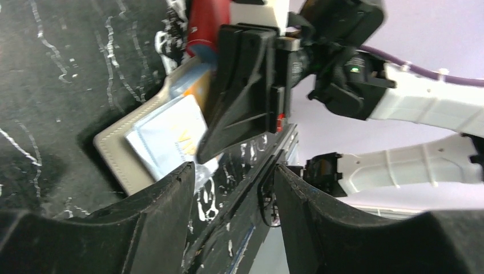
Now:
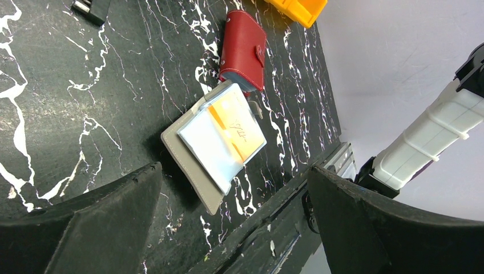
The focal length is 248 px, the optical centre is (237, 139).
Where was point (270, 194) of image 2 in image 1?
[231, 190]
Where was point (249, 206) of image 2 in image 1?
[211, 209]
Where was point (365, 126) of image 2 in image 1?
[313, 110]
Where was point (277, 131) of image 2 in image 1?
hidden
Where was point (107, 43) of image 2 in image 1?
out of view
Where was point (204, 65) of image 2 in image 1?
[167, 30]
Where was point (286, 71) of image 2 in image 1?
hidden
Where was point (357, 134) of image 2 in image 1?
[304, 116]
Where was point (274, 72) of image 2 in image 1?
hidden
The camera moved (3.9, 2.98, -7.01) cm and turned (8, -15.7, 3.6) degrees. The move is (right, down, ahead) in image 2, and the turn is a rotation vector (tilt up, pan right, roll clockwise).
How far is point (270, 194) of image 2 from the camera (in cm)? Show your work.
Same point in image 1: (231, 190)
Lens distortion: small
Without the rotation = (231, 190) rotated by (-8, 15.7, -3.6) degrees = (306, 228)
Parallax in x = 306 - 270 = 36 px
Pixels from centre = 306 - 237 = 69 px
Depth = (focal length * move right - pixels from centre * move ahead) / parallax = (248 * 3.9 - 69 * (-7.01)) / 36 = (967.2 - (-483.69)) / 36 = 1450.89 / 36 = 40.3 cm
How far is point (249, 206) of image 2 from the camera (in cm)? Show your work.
Same point in image 1: (211, 209)
Lens distortion: small
Without the rotation = (211, 209) rotated by (-8, 15.7, -3.6) degrees = (286, 249)
Parallax in y = 249 - 206 = 43 px
Pixels from centre = 249 - 139 = 110 px
Depth = (focal length * move down - pixels from centre * move ahead) / parallax = (248 * 2.98 - 110 * (-7.01)) / 43 = (739.04 - (-771.1)) / 43 = 1510.14 / 43 = 35.1 cm
